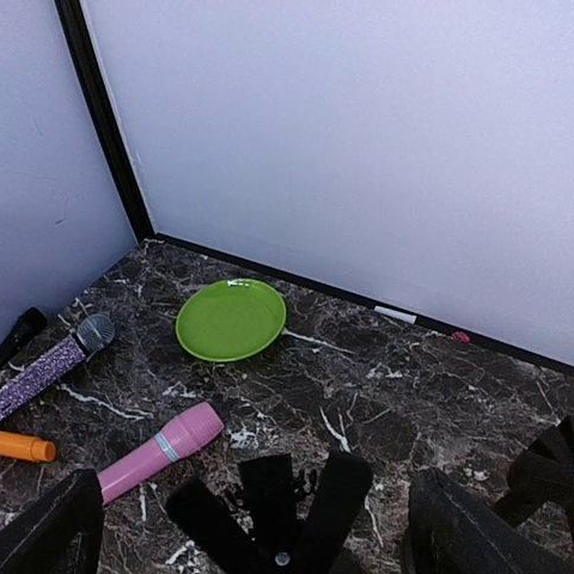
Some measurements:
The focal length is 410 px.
To get to the pink microphone at (197, 425) in this view, which way must the purple glittery microphone at (93, 334) slide, left or right? -> Right
relative to the purple glittery microphone at (93, 334), is the pink microphone at (197, 425) down or up in the photo -> Down
What horizontal direction, left or right, takes the purple glittery microphone at (93, 334) to the green plate at (234, 317) in this picture? -> Right
Is the measured width of the green plate at (234, 317) below 0.076 m? Reply YES or NO. -> NO
The pink microphone at (197, 425) won't move. To reach it, does the green plate at (234, 317) go up or down in the image? -> Down
